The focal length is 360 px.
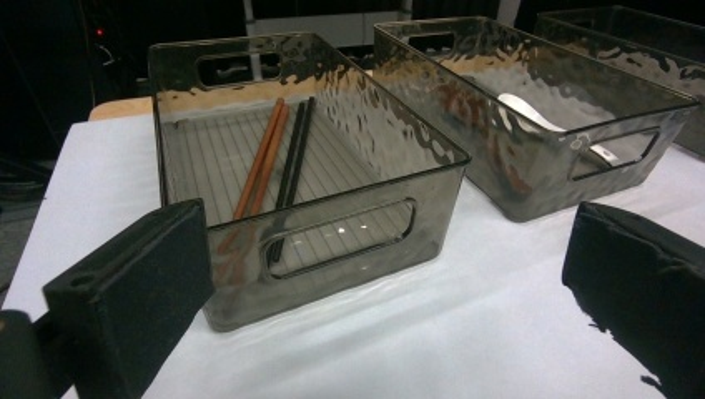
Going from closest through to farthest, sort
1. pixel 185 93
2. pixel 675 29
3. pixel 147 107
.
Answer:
pixel 185 93
pixel 147 107
pixel 675 29

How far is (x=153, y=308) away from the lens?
0.06 m

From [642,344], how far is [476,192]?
236 millimetres

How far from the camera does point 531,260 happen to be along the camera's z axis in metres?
0.24

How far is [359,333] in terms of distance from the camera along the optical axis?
0.20 m

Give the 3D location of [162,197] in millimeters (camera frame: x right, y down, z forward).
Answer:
(-86, -2, 162)

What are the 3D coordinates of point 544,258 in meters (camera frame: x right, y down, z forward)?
(0.130, 0.040, 0.245)

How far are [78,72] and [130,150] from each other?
3.739ft

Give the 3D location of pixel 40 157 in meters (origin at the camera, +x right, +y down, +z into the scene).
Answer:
(-1.120, -0.155, 1.285)

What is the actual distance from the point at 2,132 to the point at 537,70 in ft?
5.30

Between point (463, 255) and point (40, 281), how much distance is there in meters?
0.27

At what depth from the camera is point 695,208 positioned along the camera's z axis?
0.29 metres

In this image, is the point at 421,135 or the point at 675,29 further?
the point at 675,29

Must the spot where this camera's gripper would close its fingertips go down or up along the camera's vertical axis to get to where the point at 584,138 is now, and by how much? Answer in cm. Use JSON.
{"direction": "up", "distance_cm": 4.7}

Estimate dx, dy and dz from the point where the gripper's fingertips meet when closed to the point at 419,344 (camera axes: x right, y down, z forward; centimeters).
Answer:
(2.7, 7.1, 8.1)

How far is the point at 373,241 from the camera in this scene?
9.77 inches

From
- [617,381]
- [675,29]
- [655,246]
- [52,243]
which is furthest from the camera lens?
[675,29]

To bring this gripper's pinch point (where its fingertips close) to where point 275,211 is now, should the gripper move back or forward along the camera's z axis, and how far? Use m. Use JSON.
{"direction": "forward", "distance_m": 0.044}

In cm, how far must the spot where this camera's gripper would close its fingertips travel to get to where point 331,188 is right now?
18.1

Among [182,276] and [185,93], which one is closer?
[182,276]

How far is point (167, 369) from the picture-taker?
0.18 metres

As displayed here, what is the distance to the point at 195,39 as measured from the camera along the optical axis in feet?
4.87

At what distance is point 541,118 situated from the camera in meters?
0.37

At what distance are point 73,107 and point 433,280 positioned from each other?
4.764ft

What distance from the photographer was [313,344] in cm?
19.2

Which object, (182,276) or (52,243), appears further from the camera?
(52,243)

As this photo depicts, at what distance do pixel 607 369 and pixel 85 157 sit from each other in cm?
41.4
